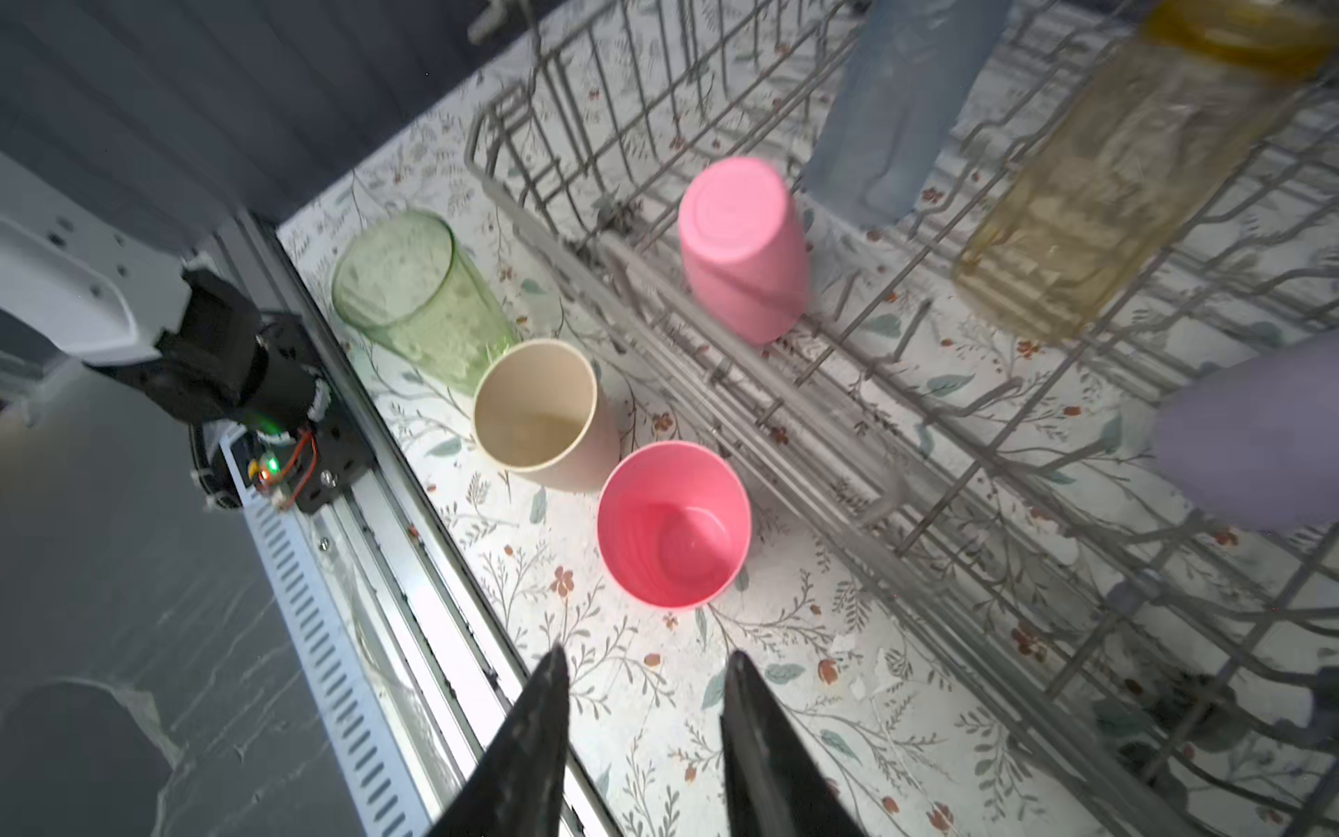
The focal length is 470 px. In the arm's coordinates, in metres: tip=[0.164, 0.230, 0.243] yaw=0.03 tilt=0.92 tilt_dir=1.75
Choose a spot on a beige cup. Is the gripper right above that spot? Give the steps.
Beige cup: pixel (546, 431)
Going straight down, the gripper lands at: (717, 657)
Error right in the image: about -0.118 m
Error up in the image: about 0.141 m
Image right, in the arm's axes = (cos(yaw), sin(yaw)) = (cos(0.03), sin(0.03)) = (1.000, 0.030)
Image up, in the arm's axes = (-sin(yaw), cos(yaw)) = (-0.030, 1.000)
Move = error right * image right + error up * image up = -0.118 * (1.000, 0.030) + 0.141 * (-0.030, 1.000) = (-0.122, 0.137) m
Goal = tip + move = (0.164, 0.230) + (-0.122, 0.137) = (0.042, 0.367) m
Distance to move = sqrt((-0.122)^2 + 0.137^2) = 0.183 m
Lined up (within 0.02 m)? 0.183 >= 0.02, so no
